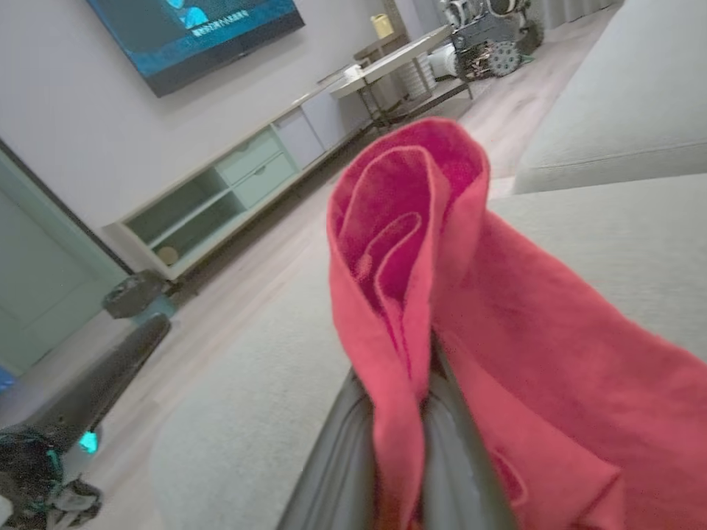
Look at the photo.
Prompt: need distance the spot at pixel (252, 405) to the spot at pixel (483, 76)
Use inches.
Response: Approximately 116.2 inches.

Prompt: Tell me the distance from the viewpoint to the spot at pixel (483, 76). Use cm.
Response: Roughly 267.4 centimetres.

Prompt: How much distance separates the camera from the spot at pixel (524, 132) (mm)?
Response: Roughly 1540 millimetres.

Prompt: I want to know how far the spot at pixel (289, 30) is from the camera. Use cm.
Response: Its depth is about 261.3 centimetres.

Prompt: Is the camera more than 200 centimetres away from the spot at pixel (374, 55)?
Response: yes

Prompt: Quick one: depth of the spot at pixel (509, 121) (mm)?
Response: It's about 1735 millimetres away.

